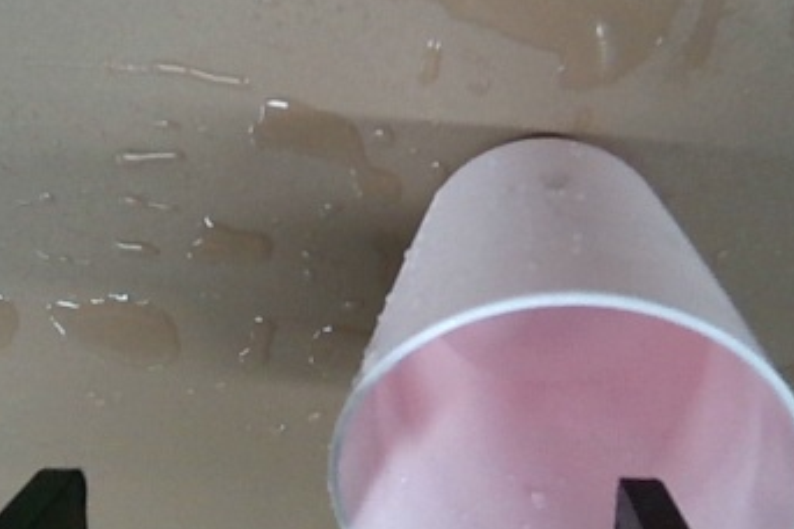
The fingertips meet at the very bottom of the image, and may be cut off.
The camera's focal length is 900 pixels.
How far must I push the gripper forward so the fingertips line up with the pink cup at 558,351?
Approx. 54 mm.
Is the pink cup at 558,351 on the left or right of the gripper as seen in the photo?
That's right.
